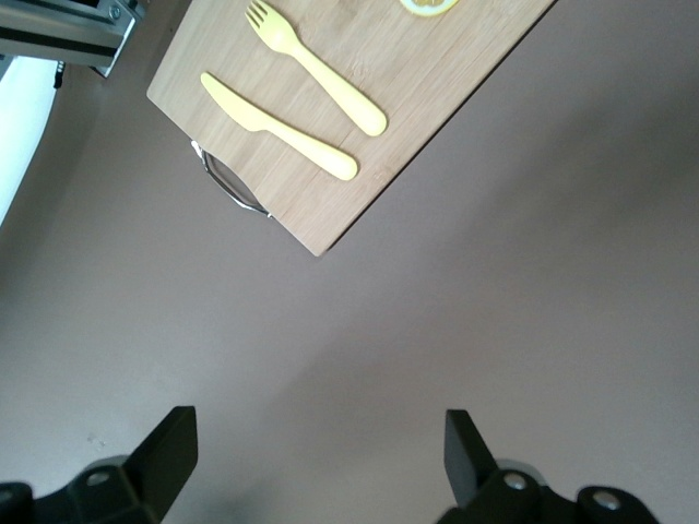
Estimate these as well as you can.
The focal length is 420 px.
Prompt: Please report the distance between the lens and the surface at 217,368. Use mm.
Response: Around 523 mm

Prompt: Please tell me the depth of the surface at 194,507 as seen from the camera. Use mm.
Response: Around 626 mm

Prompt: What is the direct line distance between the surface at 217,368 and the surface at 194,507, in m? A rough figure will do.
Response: Around 0.26 m

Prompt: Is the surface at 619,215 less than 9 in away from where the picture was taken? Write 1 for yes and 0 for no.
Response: 0

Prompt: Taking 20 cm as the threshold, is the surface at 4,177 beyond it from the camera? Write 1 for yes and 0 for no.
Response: 1

